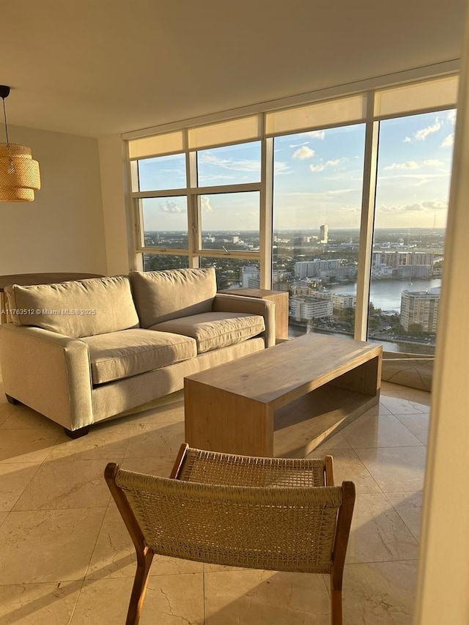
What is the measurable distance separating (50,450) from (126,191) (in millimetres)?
4240

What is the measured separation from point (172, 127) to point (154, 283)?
2505 millimetres

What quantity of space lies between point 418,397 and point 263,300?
1.46 metres

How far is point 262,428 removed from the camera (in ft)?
6.82

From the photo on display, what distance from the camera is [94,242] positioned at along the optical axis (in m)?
6.22

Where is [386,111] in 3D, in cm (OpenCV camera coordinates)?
(127, -167, 371)

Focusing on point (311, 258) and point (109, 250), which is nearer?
point (311, 258)

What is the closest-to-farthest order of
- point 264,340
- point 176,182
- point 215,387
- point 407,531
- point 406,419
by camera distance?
point 407,531 < point 215,387 < point 406,419 < point 264,340 < point 176,182

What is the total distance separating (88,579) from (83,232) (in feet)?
16.9

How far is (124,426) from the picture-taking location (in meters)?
2.84

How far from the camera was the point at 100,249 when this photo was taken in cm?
631

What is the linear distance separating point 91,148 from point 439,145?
14.7ft

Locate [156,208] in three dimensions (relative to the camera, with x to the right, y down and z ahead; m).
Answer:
(-1.02, -1.36, 5.81)

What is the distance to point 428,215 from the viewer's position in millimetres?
3596

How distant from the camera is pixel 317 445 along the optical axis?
248 cm

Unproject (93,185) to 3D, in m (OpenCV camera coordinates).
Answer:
(-1.94, -1.76, 6.13)

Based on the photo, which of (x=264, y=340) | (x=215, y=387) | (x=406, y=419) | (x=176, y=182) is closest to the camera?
(x=215, y=387)

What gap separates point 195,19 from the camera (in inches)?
102

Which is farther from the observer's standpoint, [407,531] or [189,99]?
[189,99]

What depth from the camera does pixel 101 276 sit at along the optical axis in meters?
4.07

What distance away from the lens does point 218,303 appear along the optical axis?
4133mm

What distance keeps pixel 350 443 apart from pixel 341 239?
2.18m

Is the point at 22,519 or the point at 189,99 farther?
the point at 189,99
